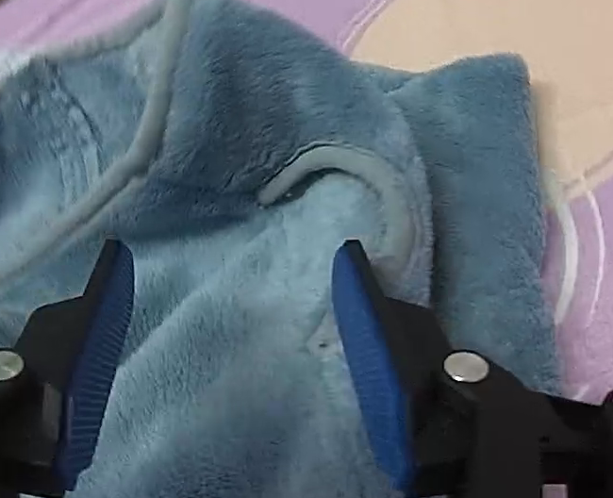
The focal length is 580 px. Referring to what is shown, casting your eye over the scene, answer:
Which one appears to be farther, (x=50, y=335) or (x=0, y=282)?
(x=0, y=282)

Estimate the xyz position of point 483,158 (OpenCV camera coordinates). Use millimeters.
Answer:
(56, -26, 175)

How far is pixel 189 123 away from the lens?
0.160 m

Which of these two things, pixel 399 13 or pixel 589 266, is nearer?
pixel 589 266

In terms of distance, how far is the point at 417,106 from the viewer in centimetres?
19.1

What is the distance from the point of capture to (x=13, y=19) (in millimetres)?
532

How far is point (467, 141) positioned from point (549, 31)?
8.8 centimetres

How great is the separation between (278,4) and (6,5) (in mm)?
448

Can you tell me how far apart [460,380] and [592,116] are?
154 millimetres

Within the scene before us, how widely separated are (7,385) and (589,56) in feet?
0.742

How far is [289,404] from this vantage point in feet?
0.436

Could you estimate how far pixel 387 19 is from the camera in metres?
0.273

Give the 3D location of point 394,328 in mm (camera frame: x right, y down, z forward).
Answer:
(15, 13, 95)

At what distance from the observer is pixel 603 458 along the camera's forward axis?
7.2 centimetres

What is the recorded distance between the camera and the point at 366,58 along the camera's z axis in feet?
0.865

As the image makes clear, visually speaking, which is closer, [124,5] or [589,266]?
[589,266]

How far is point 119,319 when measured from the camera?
10.7cm

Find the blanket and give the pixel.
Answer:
[229, 439]
